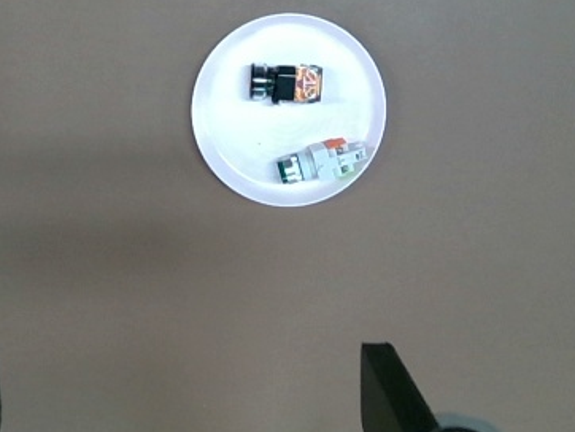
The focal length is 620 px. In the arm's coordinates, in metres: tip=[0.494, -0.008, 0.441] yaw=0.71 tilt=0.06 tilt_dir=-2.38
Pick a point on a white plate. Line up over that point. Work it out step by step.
White plate: pixel (242, 134)
Where the gripper would land: (233, 139)
Gap right in the picture ≈ 0.009 m
Gap up in the picture ≈ 0.004 m
Picture right, in the arm's axes = (cos(yaw), sin(yaw)) = (cos(0.71), sin(0.71)) = (0.758, 0.652)
Picture up, in the arm's axes = (-sin(yaw), cos(yaw)) = (-0.652, 0.758)
Move = gap right · picture right + gap up · picture up = 0.009 · (0.758, 0.652) + 0.004 · (-0.652, 0.758) = (0.004, 0.009) m
Goal = tip + move = (0.494, -0.008) + (0.004, 0.009) = (0.498, 0.001) m
Length of the move = √(0.004² + 0.009²) = 0.010 m
Lined up before the move (within 0.02 m)? 0.010 < 0.02, so yes
